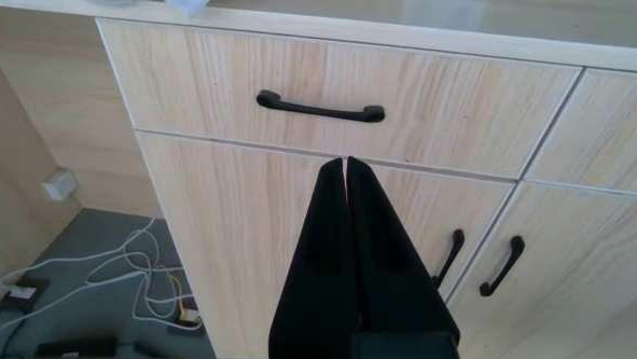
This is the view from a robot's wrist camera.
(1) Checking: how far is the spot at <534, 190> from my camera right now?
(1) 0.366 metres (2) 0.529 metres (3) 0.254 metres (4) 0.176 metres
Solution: 1
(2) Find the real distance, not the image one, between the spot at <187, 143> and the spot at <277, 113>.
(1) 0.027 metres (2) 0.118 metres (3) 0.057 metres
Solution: 2
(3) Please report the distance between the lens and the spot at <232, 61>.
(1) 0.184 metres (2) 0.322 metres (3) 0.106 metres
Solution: 2
